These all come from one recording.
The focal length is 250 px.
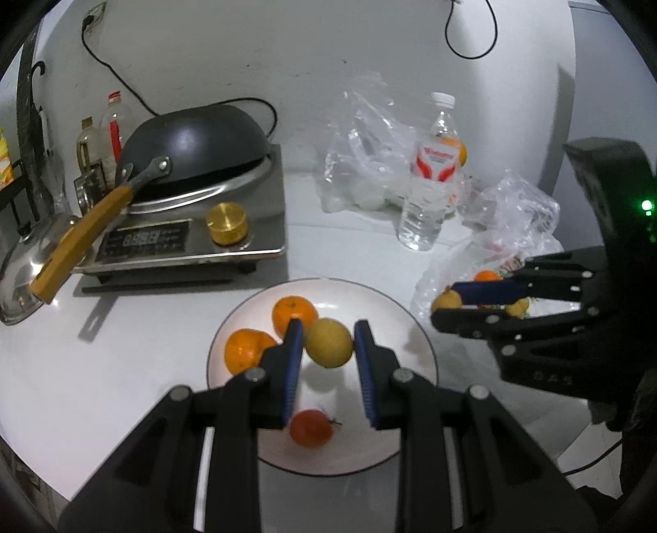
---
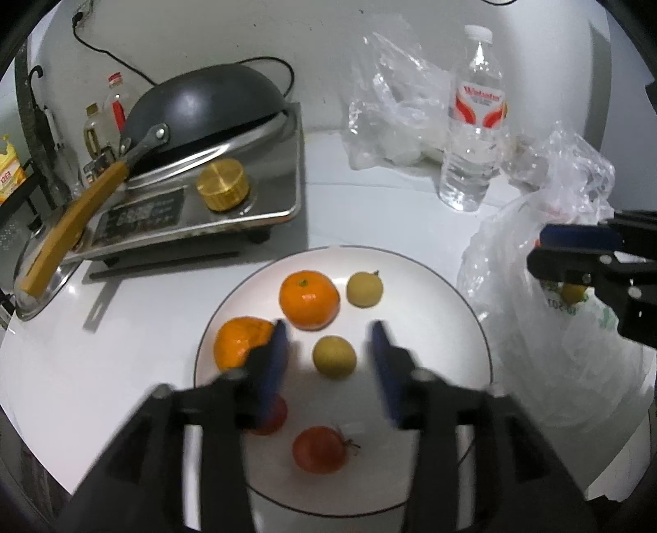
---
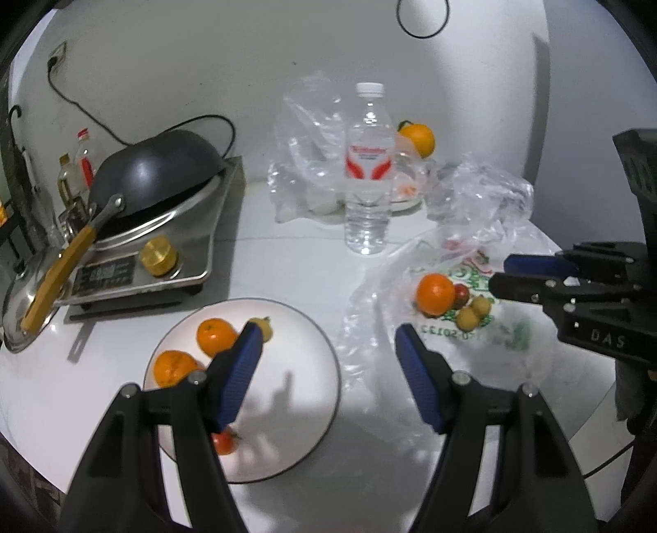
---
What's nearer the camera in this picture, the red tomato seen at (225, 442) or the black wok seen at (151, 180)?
The red tomato
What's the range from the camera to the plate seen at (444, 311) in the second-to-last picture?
About 15.5 centimetres
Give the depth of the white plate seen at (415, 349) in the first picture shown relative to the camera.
About 19.5 centimetres
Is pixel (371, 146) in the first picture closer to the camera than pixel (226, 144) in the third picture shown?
Yes
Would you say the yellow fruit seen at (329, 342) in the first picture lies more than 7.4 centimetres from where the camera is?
Yes
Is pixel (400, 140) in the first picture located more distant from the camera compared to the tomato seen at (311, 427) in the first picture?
Yes
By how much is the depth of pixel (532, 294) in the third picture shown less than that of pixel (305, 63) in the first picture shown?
33.7 centimetres
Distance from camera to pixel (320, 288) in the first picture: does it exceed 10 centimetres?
Yes
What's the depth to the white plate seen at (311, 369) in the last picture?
About 20.6 centimetres
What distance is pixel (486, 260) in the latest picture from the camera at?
About 29.1 centimetres
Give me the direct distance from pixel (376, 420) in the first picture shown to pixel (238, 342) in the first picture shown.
About 12.4 centimetres
